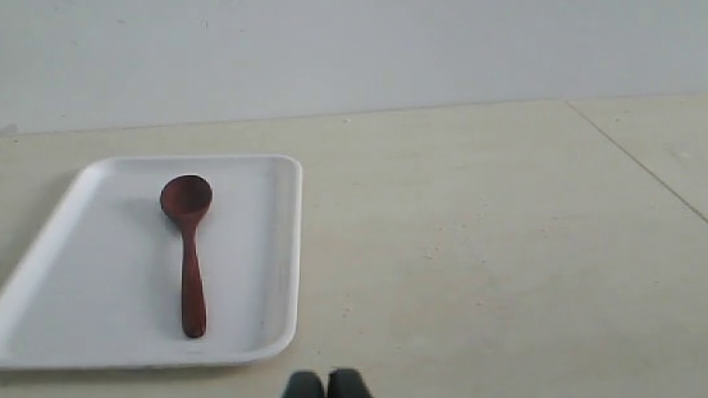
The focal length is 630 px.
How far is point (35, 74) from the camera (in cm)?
61.8
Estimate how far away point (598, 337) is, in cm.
39.3
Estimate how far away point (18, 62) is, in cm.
60.9
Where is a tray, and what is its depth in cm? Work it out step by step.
Location: (88, 298)
Edges: (17, 265), (298, 260)
Span in pixels = √((298 − 17)² + (265 − 260)²) = 281 px
Actual span ≈ 19.8 cm
Distance from the camera = focal length × actual span / span in pixels = 630 × 19.8 / 281 = 44.4 cm
